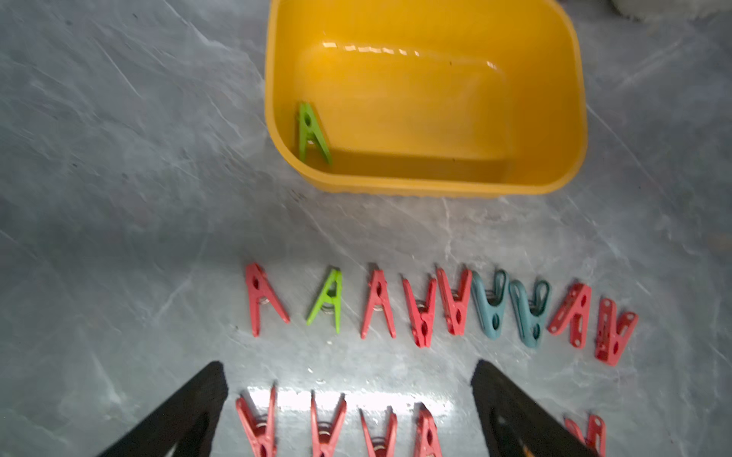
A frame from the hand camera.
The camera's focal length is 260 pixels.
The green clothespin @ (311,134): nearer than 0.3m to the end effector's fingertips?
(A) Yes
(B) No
A

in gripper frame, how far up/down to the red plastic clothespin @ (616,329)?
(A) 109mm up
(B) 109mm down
B

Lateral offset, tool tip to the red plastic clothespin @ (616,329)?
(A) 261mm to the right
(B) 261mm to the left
A

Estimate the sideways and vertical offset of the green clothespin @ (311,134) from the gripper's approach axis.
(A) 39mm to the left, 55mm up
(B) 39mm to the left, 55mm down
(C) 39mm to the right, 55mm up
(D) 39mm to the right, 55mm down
A

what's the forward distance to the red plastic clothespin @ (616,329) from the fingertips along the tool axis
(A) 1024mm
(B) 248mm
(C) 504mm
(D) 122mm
D

